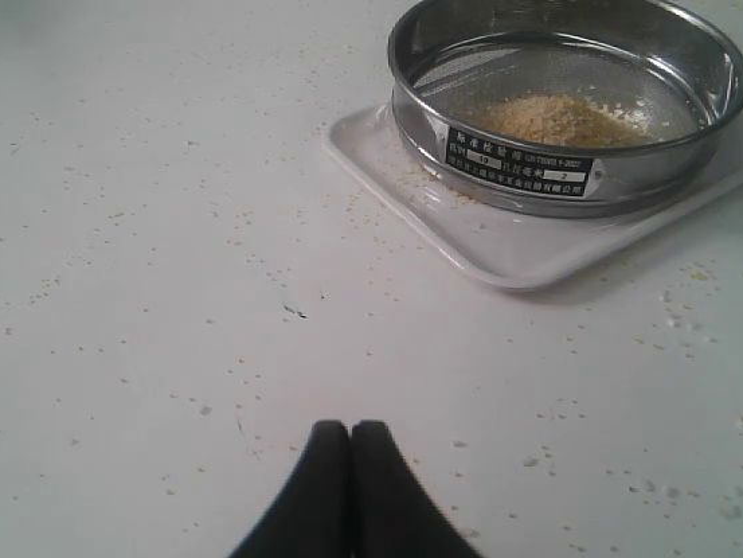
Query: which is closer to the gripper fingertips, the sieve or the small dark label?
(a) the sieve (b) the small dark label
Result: (b)
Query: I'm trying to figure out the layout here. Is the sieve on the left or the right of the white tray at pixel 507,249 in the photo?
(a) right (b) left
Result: (a)
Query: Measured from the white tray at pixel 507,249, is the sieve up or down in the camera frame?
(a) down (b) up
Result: (b)
